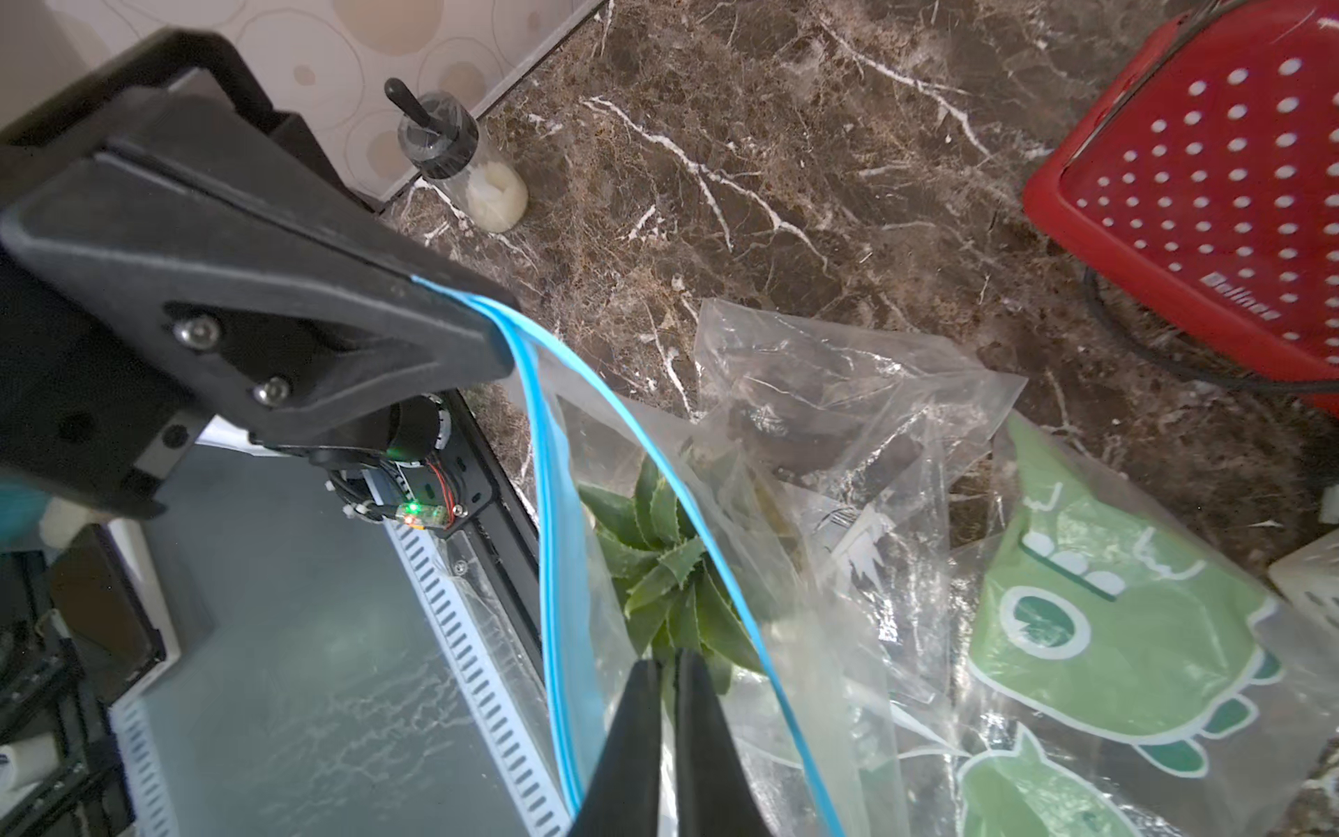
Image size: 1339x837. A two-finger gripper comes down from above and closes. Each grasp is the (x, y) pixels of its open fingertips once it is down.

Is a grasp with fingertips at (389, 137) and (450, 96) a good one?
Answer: Yes

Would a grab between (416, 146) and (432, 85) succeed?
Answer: Yes

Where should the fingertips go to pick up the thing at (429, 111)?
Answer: [[394, 137], [436, 87]]

